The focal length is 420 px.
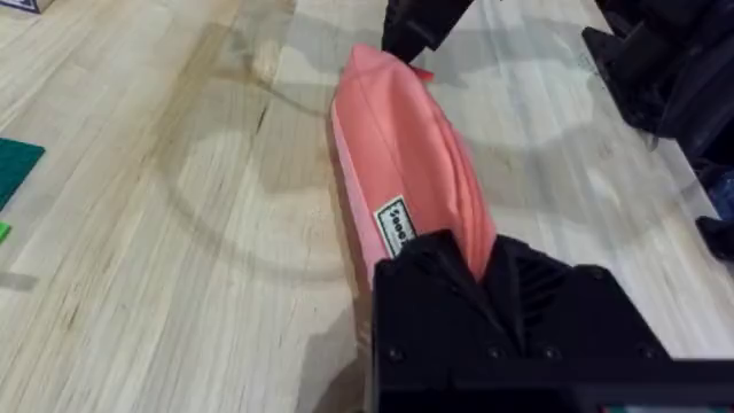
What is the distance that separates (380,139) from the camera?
0.231 metres

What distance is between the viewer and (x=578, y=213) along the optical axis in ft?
1.162

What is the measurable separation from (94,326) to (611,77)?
22.69 inches

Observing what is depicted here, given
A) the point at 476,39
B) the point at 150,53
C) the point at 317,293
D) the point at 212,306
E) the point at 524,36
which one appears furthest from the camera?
the point at 524,36

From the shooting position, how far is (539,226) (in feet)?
1.088

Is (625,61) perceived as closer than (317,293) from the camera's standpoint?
No

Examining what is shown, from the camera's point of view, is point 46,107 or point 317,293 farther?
point 46,107

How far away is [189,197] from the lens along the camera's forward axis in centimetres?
25.4

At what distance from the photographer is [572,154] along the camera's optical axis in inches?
15.93

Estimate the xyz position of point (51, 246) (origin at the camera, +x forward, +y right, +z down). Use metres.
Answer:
(0.215, -0.161, 0.018)

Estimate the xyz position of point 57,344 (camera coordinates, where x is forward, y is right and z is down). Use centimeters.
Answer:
(19.1, -14.0, 6.1)

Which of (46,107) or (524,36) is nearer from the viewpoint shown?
(46,107)

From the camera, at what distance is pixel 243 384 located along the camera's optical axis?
0.203m

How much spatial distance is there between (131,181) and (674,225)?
44.7 centimetres

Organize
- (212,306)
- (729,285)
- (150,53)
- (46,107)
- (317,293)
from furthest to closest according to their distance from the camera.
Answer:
(729,285), (150,53), (46,107), (317,293), (212,306)

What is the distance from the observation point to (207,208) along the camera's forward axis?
9.99 inches

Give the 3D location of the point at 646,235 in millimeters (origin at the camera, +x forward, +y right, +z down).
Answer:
(364, 246, 22)

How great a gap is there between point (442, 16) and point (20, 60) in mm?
285

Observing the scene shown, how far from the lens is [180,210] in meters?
0.248

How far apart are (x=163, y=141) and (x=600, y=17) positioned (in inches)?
26.73

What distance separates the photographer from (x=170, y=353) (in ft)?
0.662

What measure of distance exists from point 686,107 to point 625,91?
0.063 meters

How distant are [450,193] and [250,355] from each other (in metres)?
0.128
